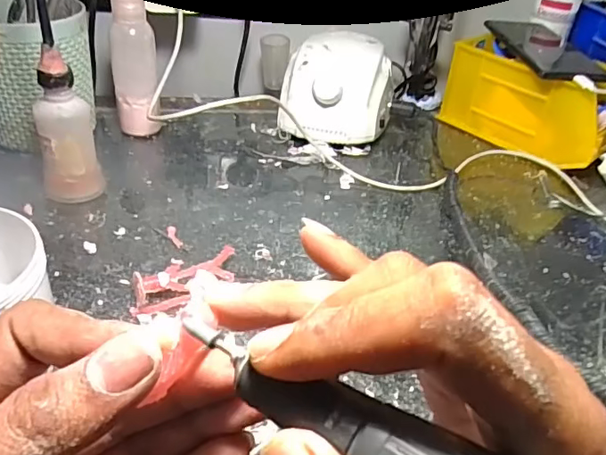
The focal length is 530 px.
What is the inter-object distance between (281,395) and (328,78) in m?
0.419

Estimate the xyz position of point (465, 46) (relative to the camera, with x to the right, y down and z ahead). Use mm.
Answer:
(169, -188, 544)

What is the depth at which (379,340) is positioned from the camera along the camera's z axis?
109 mm

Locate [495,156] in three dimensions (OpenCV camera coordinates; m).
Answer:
(0.197, -0.073, 0.535)

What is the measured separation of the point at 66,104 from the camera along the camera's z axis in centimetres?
37.9

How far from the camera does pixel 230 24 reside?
585mm

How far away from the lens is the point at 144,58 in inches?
18.42

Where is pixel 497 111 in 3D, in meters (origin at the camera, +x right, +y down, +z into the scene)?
(0.204, -0.122, 0.545)

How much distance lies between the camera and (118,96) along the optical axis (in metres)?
0.484

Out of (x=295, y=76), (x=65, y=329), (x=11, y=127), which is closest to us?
(x=65, y=329)

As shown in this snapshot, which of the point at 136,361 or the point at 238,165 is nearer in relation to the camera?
the point at 136,361

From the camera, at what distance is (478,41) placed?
57.8cm

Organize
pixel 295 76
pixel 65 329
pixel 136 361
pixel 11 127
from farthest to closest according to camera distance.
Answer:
pixel 295 76 → pixel 11 127 → pixel 65 329 → pixel 136 361

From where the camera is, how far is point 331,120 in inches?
19.74

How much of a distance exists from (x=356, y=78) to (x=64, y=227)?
0.288 meters

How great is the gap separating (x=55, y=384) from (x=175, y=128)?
1.381 ft

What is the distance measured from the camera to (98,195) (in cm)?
42.1

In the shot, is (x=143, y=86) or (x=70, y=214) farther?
(x=143, y=86)

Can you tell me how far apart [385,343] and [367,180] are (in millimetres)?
371

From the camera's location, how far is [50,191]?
16.02 inches

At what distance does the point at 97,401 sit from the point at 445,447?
84 millimetres

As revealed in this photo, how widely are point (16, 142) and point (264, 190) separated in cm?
21.1

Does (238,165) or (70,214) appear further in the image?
(238,165)
